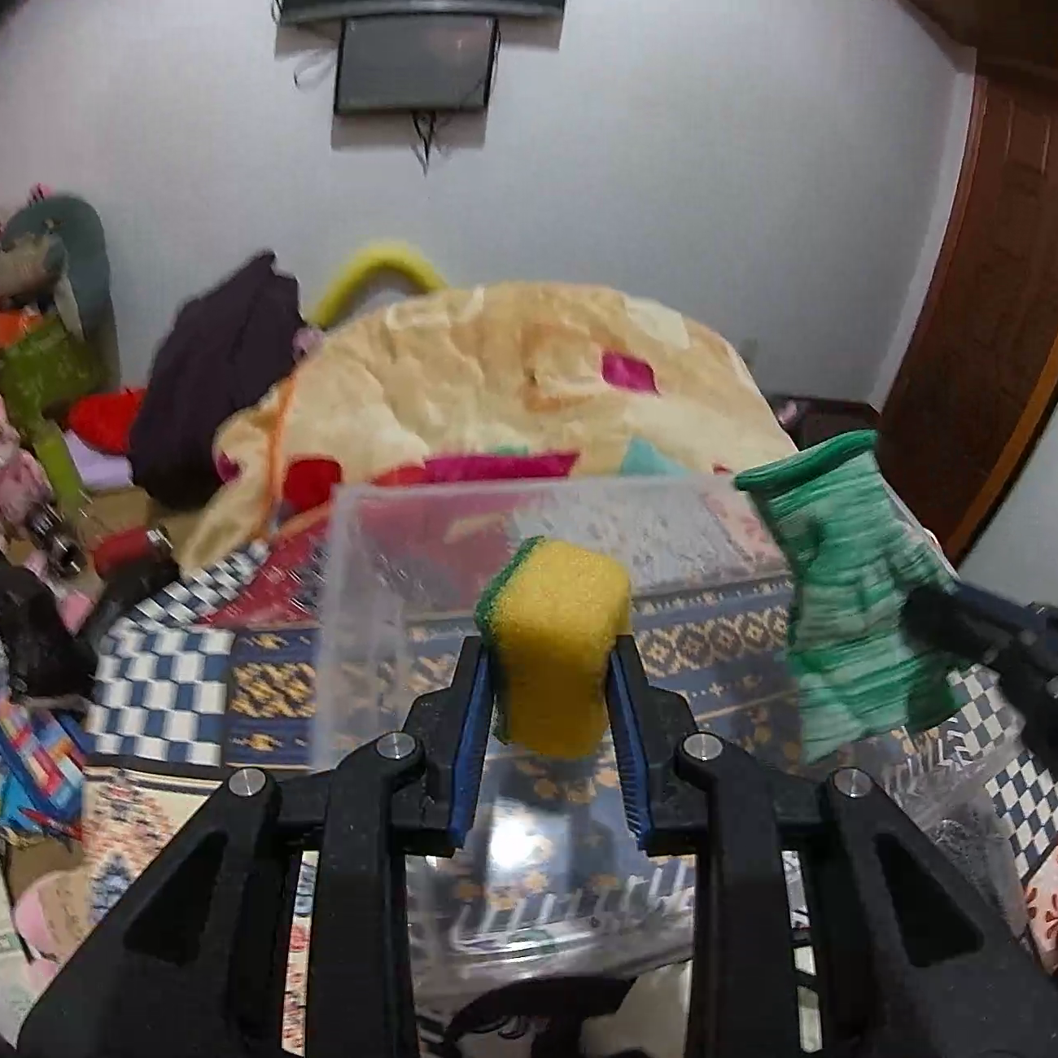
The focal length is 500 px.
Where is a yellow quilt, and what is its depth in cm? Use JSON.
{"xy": [485, 369], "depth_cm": 64.5}
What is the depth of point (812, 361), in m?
1.82
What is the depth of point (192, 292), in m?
1.07
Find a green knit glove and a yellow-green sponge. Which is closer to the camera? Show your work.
Green knit glove: pixel (865, 677), depth ≈ 13.2 cm
Yellow-green sponge: pixel (553, 615), depth ≈ 10.5 cm
Compare the depths: 10.5 < 13.2
Closer: yellow-green sponge
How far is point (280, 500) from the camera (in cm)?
47.5
